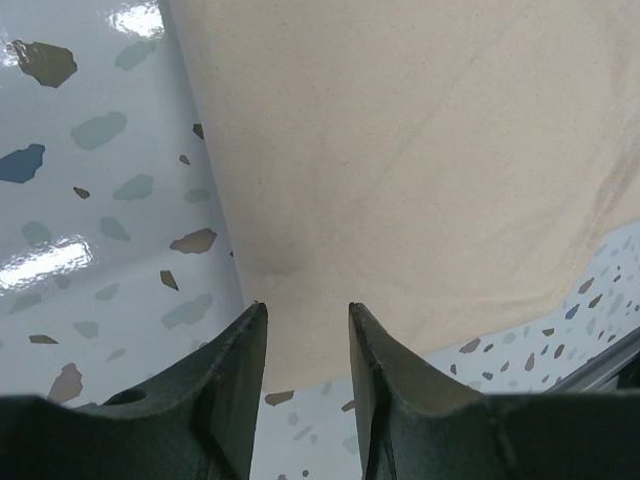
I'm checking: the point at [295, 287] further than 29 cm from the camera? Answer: No.
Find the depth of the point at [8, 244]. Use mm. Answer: 162 mm.
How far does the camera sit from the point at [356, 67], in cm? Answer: 19.2 cm.
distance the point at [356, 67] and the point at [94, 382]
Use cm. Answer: 19.5 cm.
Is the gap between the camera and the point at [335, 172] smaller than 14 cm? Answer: No.
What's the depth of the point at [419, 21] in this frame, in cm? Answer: 19.9 cm.
